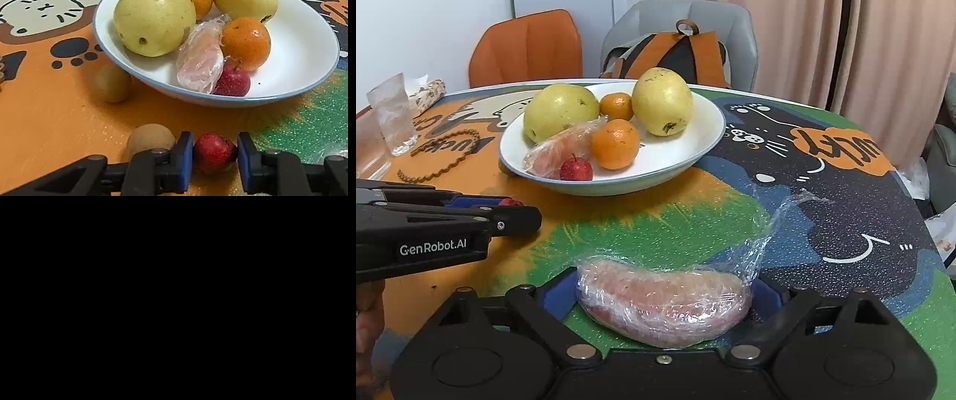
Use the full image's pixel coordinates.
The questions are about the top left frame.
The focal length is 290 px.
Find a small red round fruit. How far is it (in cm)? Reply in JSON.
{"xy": [214, 151], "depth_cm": 14.1}
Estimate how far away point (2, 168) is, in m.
0.135
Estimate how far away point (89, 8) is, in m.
0.300
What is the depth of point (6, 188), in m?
0.126
